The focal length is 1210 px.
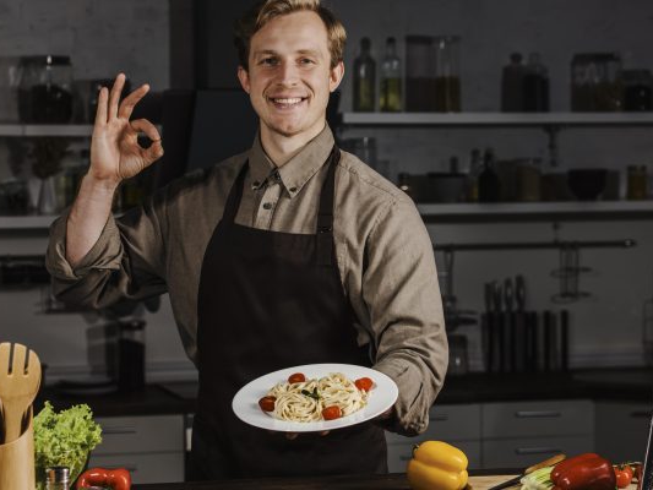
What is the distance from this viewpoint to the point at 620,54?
18.4ft

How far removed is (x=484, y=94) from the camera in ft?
18.0

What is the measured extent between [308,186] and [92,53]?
8.87 ft

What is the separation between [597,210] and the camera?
5.25 meters

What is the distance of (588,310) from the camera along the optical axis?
18.4 feet

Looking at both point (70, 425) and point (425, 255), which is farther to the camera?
point (425, 255)

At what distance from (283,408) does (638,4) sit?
4.04 m

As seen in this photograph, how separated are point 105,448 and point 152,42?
1797 mm

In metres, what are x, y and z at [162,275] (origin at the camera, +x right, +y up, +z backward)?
(-0.38, -0.07, -2.79)

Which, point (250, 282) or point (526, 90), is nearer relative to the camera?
point (250, 282)

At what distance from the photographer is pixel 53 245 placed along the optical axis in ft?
8.37

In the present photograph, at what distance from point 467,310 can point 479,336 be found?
0.13m

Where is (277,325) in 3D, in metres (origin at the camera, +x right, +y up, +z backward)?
(-0.11, -0.17, -2.63)

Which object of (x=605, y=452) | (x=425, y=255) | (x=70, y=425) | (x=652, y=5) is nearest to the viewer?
(x=70, y=425)

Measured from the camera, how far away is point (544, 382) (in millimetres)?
4943

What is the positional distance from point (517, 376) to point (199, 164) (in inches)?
65.6

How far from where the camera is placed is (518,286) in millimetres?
5411

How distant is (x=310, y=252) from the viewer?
263cm

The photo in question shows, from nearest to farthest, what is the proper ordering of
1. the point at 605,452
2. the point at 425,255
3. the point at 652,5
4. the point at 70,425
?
the point at 70,425
the point at 425,255
the point at 605,452
the point at 652,5

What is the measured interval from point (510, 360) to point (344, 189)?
2.78m

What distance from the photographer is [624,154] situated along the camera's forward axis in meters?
5.62

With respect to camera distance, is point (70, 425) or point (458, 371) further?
point (458, 371)

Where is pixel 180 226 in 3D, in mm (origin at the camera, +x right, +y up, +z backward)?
(-332, 43, -2743)
